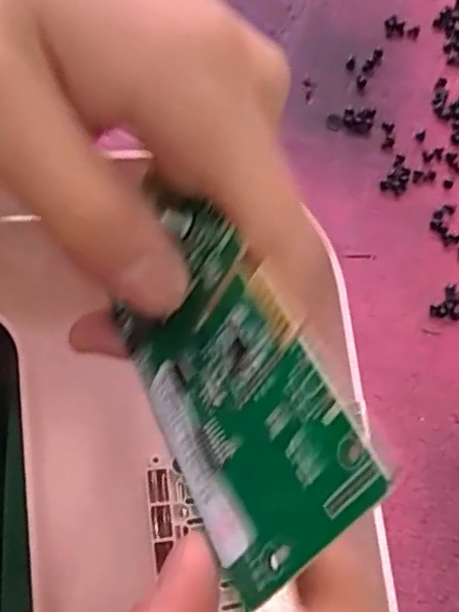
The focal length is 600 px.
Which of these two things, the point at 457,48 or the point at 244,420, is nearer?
the point at 244,420

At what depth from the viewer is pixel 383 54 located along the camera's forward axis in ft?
1.13

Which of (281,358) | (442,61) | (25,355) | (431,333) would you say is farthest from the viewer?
(442,61)

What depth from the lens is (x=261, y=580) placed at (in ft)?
0.35

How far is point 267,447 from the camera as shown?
110 mm

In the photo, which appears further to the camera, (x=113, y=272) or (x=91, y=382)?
(x=91, y=382)

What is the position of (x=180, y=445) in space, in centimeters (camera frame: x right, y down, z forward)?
(-1.1, 3.3, 13.2)

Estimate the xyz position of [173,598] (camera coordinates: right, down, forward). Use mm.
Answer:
(-11, 58, 109)

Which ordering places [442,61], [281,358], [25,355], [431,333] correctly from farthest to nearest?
[442,61] > [431,333] > [25,355] > [281,358]

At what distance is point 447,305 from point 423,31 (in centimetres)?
15.8

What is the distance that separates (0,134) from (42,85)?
1.2 centimetres

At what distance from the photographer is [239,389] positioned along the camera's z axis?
0.12 m

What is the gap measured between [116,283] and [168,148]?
0.098 ft

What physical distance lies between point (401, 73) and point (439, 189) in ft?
0.23

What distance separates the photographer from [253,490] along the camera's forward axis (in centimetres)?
11.2

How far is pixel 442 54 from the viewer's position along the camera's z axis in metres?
0.35

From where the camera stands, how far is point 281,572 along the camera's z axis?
10.3 cm

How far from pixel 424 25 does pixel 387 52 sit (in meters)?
0.03

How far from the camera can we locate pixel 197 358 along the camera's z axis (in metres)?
0.13

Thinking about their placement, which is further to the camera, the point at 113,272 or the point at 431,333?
the point at 431,333

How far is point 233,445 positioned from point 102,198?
0.181 ft

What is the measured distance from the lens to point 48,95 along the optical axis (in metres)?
0.12

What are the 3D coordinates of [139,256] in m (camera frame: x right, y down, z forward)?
(-0.019, -0.009, 0.127)
